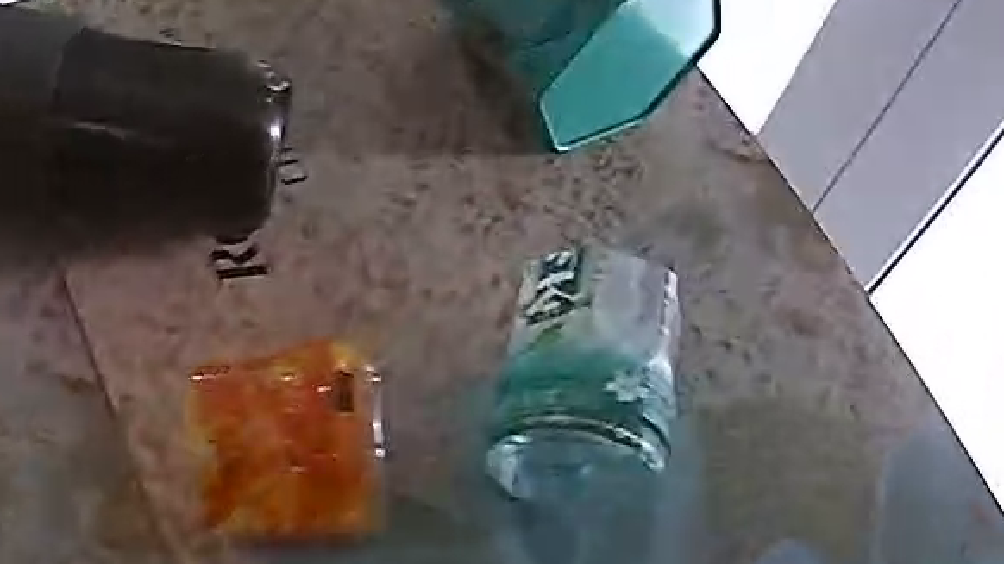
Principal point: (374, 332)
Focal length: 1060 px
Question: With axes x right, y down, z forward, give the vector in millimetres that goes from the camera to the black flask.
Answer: (-108, -78, 360)

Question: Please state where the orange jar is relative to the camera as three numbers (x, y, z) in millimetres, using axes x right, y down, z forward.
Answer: (-21, 34, 315)

